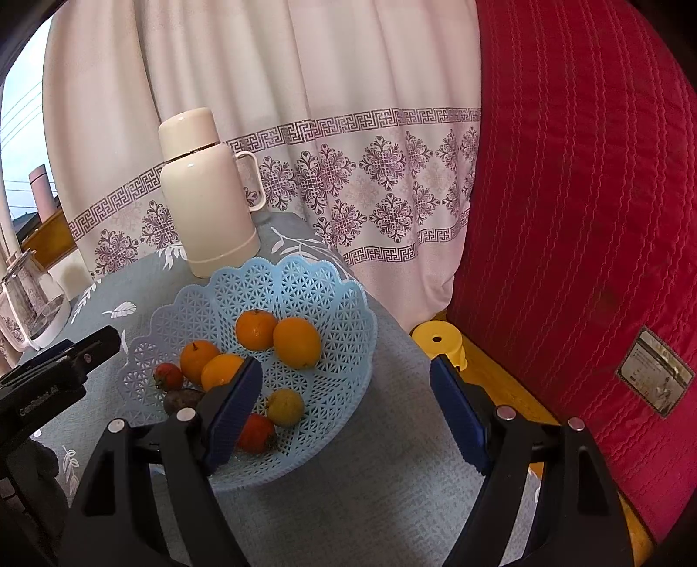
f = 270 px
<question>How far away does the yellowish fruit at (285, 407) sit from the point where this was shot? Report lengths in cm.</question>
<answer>It's 16.0 cm away.</answer>
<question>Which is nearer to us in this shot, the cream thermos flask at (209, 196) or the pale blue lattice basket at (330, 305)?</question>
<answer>the pale blue lattice basket</answer>
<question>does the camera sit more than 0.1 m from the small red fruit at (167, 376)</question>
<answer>Yes</answer>
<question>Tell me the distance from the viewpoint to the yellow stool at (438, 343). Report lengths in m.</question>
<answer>That's 0.959 m.</answer>
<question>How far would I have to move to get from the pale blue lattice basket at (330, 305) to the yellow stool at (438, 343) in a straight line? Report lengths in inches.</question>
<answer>Looks like 33.1 in.</answer>
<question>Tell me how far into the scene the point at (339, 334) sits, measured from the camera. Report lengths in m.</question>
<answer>Depth: 0.208 m.</answer>
